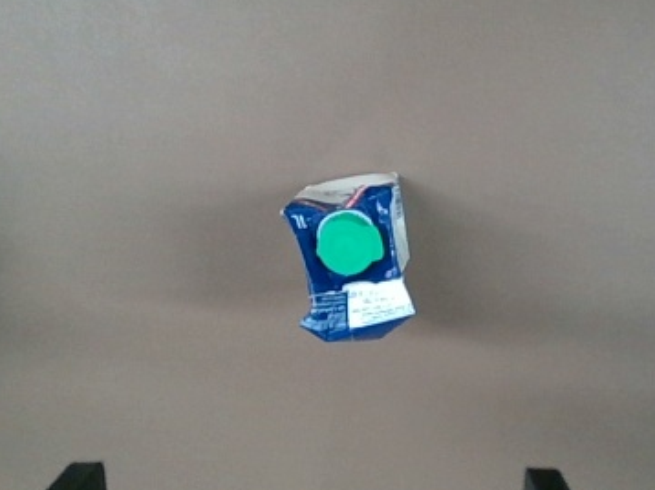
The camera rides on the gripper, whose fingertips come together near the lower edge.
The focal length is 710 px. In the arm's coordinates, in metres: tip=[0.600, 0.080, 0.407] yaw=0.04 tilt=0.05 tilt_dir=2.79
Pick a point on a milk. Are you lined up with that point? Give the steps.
Milk: at (350, 262)
Spot straight below the gripper: (363, 298)
Gap right in the picture ≈ -0.006 m
Gap up in the picture ≈ 0.021 m
Picture right, in the arm's axes = (cos(yaw), sin(yaw)) = (cos(0.04), sin(0.04)) = (0.999, 0.040)
Picture up, in the arm's axes = (-sin(yaw), cos(yaw)) = (-0.040, 0.999)
Move = gap right × picture right + gap up × picture up = -0.006 × (0.999, 0.040) + 0.021 × (-0.040, 0.999) = (-0.007, 0.021) m
Goal = tip + move = (0.600, 0.080) + (-0.007, 0.021) = (0.593, 0.101) m
Distance to move = √((-0.007)² + 0.021²) = 0.022 m
Lined up (within 0.02 m)? 0.022 ≥ 0.02, so no
